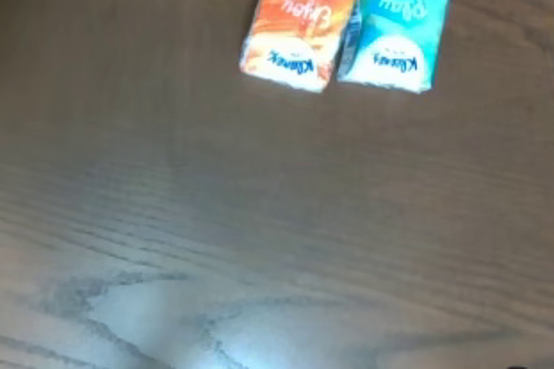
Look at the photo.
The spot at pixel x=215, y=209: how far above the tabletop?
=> Relative to the tabletop, the height of the spot at pixel x=215, y=209 is 0.0 cm.
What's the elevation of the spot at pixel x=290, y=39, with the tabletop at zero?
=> Measured up from the tabletop, the spot at pixel x=290, y=39 is at 3.0 cm.
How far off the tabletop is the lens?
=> The camera is 37.6 cm above the tabletop.
